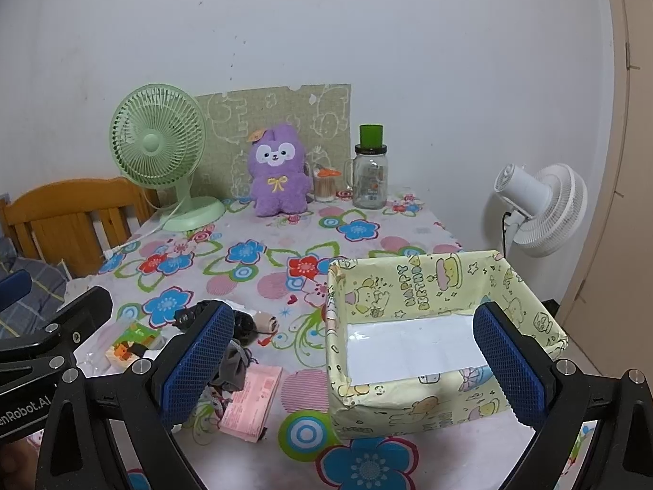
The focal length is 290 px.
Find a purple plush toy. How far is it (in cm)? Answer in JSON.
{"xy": [282, 183], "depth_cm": 63.0}
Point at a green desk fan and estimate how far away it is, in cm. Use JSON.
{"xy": [158, 123], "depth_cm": 44.6}
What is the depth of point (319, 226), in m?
0.597
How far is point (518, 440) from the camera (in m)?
0.183
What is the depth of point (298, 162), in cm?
66.0
